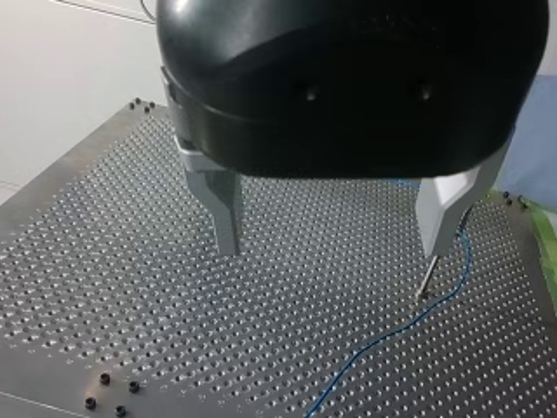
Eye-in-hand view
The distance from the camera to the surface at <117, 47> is 5.1 ft.
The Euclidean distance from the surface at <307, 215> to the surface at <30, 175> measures 4.5 ft.
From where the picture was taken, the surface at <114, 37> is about 5.0 ft away.
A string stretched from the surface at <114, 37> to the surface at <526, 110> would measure 3.7 ft.
